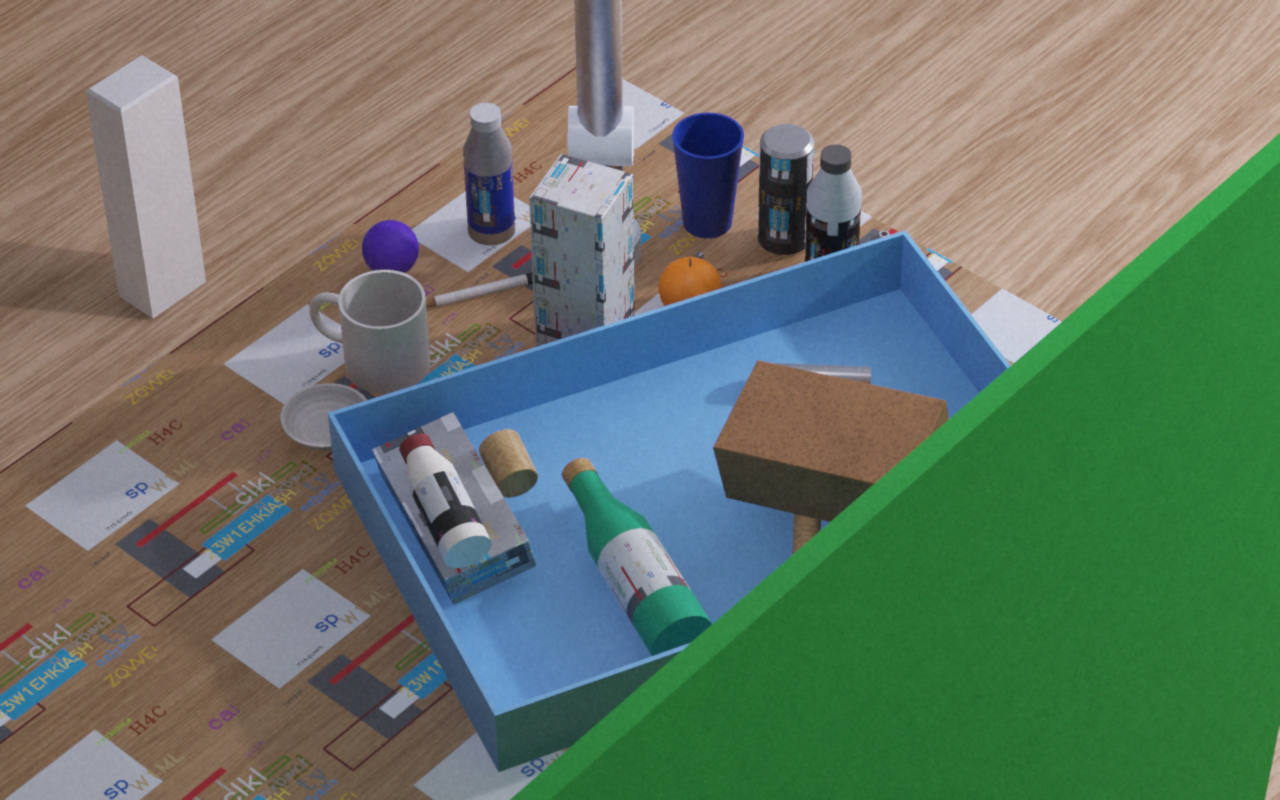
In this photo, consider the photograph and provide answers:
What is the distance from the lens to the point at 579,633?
114.80 inches

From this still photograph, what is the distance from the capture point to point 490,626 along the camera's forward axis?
292.3 centimetres

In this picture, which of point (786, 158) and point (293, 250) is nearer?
point (786, 158)

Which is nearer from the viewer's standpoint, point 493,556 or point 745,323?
point 493,556

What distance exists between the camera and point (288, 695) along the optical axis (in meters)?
2.871

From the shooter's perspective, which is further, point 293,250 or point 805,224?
point 293,250

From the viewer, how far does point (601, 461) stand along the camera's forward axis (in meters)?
3.069

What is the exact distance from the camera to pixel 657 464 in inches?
120.70

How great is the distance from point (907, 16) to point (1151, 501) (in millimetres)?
2402

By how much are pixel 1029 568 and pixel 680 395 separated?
1.973ft

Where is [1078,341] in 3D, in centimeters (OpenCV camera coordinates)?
(33.1, -4.4, 247.4)

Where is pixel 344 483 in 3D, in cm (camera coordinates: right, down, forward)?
(-27.4, 7.8, 304.1)

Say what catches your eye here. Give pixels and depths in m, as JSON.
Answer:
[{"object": "can", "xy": [784, 188], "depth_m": 3.210}, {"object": "ball", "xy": [390, 246], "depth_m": 3.220}]

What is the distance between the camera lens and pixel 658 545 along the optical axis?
2.920m

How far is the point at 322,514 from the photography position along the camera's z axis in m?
3.028

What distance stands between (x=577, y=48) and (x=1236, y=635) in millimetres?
832

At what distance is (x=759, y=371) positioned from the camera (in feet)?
9.809

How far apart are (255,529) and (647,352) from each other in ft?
1.365
